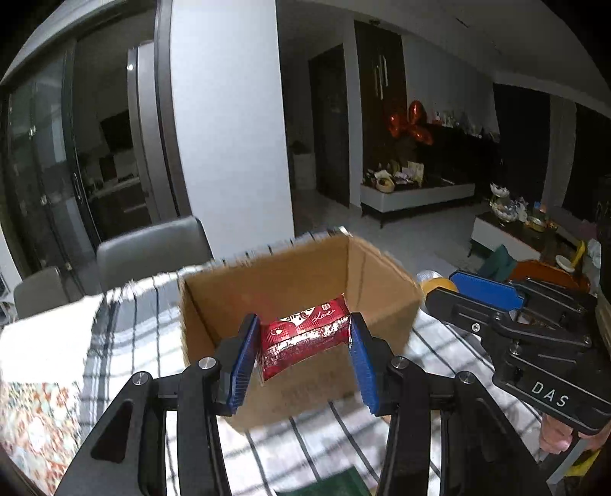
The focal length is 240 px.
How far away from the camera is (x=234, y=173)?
119.3 cm

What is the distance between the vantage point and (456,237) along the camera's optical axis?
204.7 cm

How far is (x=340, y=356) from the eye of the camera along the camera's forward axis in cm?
19.3

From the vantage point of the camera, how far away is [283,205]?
1.411 m

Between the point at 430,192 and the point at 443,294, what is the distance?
271.8cm

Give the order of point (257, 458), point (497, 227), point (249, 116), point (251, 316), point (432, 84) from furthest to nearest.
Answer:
point (432, 84) > point (497, 227) > point (249, 116) > point (257, 458) > point (251, 316)

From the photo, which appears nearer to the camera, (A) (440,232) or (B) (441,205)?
(A) (440,232)

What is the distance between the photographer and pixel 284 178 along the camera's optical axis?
4.334 feet

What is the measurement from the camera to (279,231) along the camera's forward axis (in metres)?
1.484

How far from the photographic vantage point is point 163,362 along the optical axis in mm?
313

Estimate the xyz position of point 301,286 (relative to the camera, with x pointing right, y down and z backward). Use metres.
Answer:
(-0.001, 0.038, -0.328)

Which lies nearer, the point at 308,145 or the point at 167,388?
the point at 167,388

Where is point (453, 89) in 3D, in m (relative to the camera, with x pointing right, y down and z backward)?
(2.180, -2.453, -2.178)

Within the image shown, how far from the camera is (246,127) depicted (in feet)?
3.565

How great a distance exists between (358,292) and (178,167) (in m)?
1.156

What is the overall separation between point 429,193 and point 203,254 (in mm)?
2541

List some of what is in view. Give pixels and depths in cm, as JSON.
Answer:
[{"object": "red packet", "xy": [303, 337], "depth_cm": 10.8}, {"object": "open box", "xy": [305, 274], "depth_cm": 31.9}, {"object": "checked tabletop", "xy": [125, 329], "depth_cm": 37.1}]

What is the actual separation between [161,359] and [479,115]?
4694 millimetres
